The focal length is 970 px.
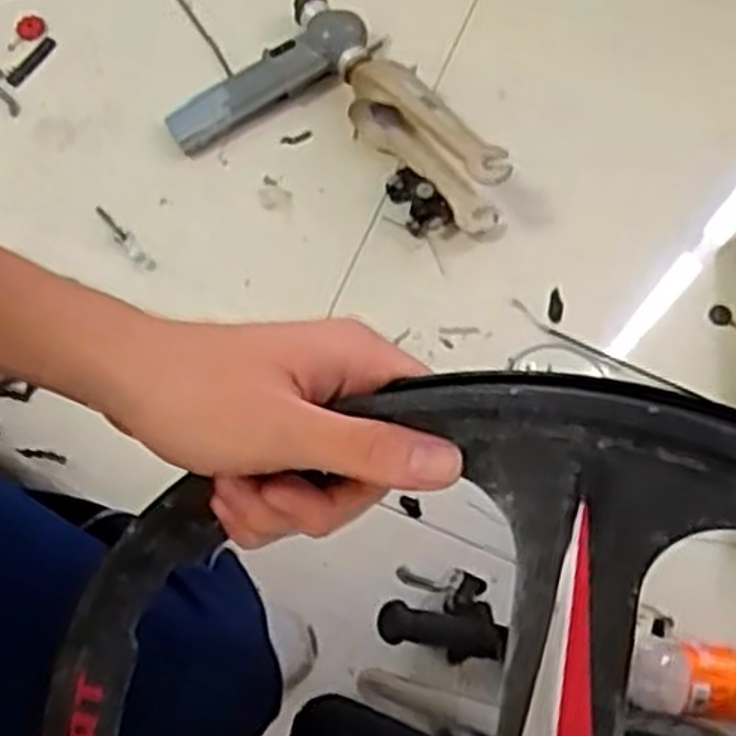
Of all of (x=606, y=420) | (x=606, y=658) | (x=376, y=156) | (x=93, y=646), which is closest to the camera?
(x=606, y=420)

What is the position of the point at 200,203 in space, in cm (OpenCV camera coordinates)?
(-19.8, -19.5, 112.3)

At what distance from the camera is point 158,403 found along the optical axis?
31.1 cm

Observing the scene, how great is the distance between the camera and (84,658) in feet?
1.31

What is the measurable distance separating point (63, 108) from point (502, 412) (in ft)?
3.24

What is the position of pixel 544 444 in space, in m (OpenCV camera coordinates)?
(0.055, 0.024, 0.311)

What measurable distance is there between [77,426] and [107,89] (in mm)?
420

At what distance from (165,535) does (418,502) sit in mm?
636

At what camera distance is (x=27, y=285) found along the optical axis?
1.101 ft

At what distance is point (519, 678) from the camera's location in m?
0.34

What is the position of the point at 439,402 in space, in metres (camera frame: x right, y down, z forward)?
(0.023, 0.011, 0.309)

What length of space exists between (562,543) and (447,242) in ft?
2.66

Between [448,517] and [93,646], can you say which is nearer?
[93,646]

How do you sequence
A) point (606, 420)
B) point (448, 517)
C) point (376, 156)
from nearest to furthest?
point (606, 420)
point (448, 517)
point (376, 156)

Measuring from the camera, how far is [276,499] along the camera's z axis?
1.086ft

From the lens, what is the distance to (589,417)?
294 millimetres

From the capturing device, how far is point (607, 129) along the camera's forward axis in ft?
3.99

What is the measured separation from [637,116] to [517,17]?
19.6 cm

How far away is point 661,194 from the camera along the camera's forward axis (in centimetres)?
119.9

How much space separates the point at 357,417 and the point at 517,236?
85.5 centimetres

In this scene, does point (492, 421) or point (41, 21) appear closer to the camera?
point (492, 421)

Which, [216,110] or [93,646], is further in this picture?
[216,110]

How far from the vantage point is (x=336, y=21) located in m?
1.11
